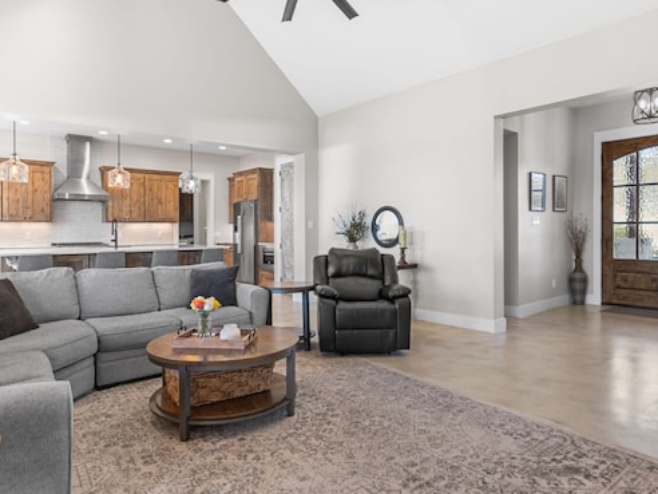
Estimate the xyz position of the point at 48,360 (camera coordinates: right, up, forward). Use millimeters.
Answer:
(-1711, -694, 2828)

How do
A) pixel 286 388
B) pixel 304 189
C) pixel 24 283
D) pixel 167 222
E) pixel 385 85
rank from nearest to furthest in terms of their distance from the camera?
1. pixel 286 388
2. pixel 24 283
3. pixel 385 85
4. pixel 304 189
5. pixel 167 222

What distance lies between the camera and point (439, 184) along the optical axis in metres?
5.81

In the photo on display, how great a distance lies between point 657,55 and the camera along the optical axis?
392 centimetres

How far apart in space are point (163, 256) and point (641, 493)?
575 cm

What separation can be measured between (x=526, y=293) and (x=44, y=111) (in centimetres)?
635

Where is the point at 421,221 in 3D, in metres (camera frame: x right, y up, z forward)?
(1.21, 0.33, 6.05)

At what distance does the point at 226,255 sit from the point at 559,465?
812cm

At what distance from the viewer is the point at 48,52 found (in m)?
5.01

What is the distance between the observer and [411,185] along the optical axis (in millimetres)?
6169

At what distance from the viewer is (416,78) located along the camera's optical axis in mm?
5901

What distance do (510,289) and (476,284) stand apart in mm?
1115

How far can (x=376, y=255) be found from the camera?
5007 millimetres

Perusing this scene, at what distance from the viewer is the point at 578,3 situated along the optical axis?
412cm

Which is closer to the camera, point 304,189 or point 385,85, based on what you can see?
point 385,85

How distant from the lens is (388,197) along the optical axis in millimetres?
6486

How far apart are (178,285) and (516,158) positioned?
460 cm

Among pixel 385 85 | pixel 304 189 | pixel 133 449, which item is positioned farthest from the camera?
pixel 304 189

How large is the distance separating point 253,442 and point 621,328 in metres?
4.78

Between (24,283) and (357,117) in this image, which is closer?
(24,283)

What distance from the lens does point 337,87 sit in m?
6.71

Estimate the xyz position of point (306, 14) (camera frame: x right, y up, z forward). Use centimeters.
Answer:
(-27, 287, 567)

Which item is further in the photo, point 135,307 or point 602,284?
point 602,284
